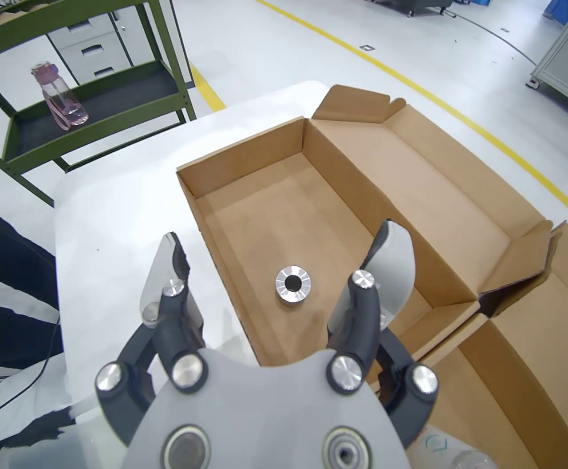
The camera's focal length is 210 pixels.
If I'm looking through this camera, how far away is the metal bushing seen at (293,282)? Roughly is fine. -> 23 centimeters.
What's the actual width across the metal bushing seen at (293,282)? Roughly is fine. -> 4 centimeters.
